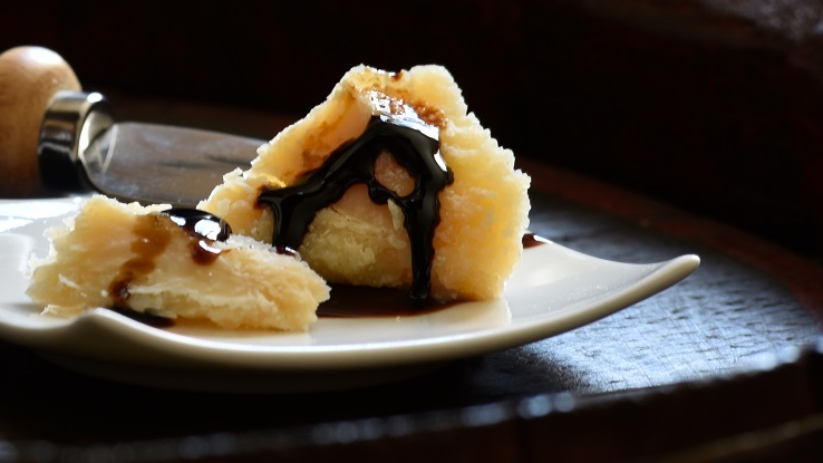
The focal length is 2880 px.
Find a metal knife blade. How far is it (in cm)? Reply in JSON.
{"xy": [133, 153], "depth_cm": 59.0}
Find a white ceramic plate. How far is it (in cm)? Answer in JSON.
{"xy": [207, 359], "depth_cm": 46.4}
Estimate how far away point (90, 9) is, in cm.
69.0
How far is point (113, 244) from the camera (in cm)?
49.5
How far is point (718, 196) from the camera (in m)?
0.61
